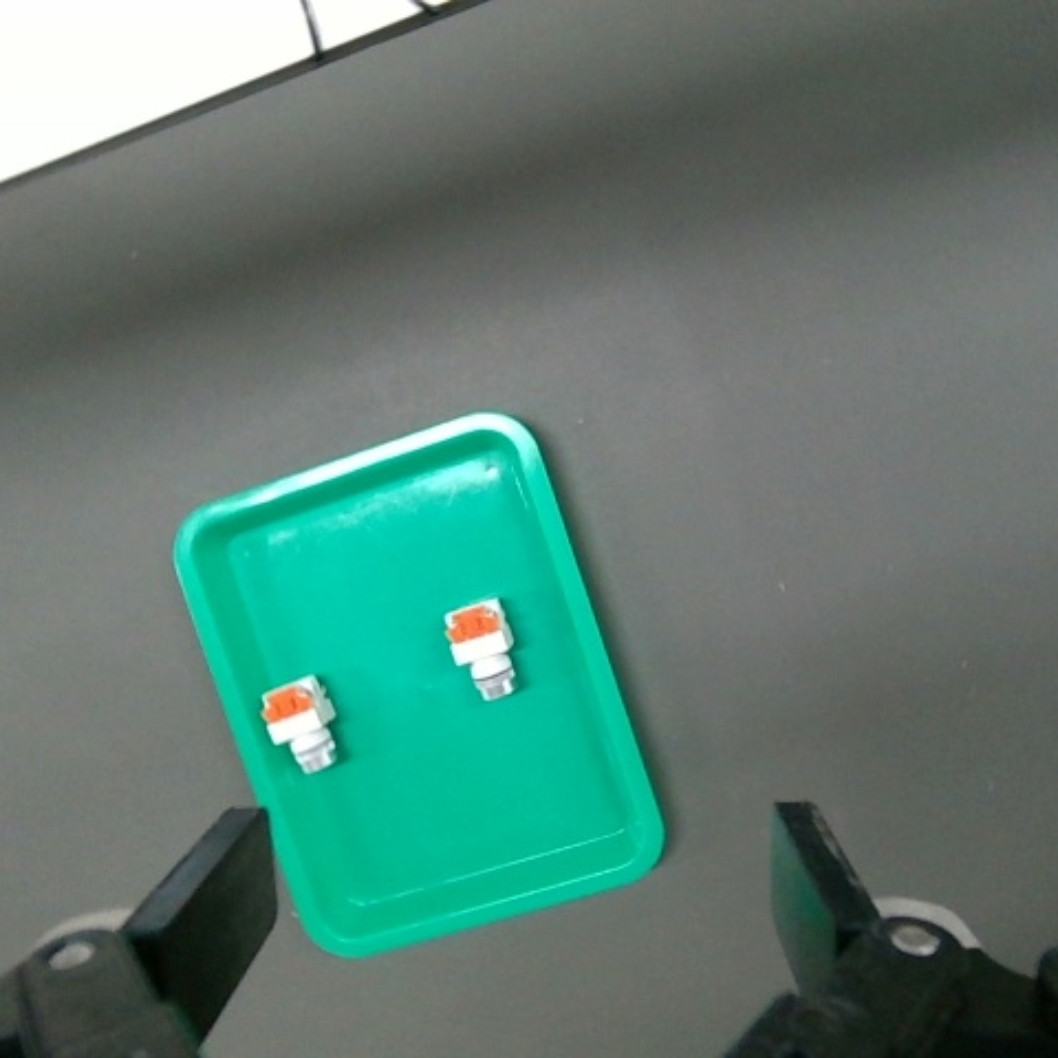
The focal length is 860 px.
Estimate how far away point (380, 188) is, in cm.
58.1
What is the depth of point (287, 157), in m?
0.584
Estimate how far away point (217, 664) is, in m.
0.589
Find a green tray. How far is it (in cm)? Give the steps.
Location: (463, 814)
Opposite edges: (341, 459), (494, 919)
Span in the image = sqrt((494 - 341)**2 + (919 - 459)**2) = 485 px
True span ~ 33.5 cm
Distance from the camera = focal length * true span / span in the image = 860 * 33.5 / 485 = 59.4 cm
